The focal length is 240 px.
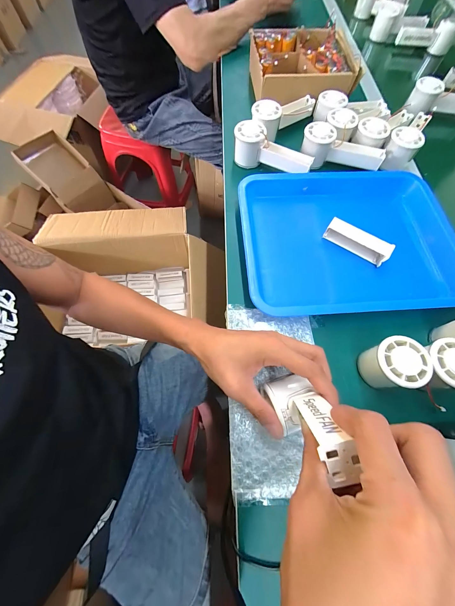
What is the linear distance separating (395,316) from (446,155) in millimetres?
650

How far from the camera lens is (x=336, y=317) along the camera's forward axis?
1.161 ft

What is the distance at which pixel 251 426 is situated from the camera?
0.282 m

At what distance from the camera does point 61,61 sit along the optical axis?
1.511 metres

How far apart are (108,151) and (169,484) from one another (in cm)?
126.5

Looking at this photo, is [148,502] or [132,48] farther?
[132,48]

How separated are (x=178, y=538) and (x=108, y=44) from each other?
129.6 centimetres

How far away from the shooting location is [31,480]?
23.0cm

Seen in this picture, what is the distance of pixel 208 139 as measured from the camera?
0.866 m

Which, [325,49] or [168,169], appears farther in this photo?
[168,169]

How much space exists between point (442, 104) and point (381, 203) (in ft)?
1.153

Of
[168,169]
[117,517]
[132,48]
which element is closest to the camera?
[117,517]

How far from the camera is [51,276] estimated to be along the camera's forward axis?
296 millimetres

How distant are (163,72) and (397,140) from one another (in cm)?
75.4

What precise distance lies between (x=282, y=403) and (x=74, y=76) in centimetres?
205.8

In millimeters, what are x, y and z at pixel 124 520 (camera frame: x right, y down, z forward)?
(-162, 345, 384)

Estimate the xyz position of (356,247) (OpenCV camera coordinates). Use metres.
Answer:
(0.208, -0.089, 0.386)

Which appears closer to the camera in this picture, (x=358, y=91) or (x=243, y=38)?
(x=358, y=91)

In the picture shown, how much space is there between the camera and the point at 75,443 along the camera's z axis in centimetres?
28.9

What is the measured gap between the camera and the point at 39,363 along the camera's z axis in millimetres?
238

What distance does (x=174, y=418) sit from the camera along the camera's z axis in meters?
0.484

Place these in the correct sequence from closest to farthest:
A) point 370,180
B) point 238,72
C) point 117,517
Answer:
point 117,517 < point 370,180 < point 238,72

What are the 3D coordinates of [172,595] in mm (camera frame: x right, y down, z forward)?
(-90, 483, 401)
